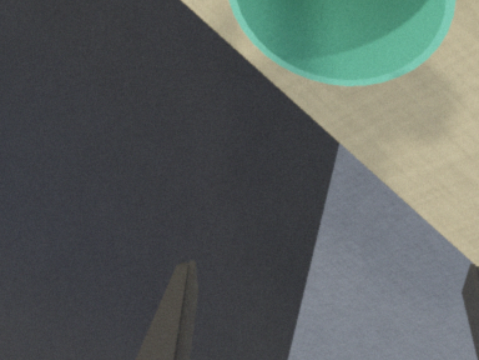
- approach-axis distance from fingertips to point (252,50): 21.9 cm.
- sideways move to point (252,50): Left by 2.7 cm.
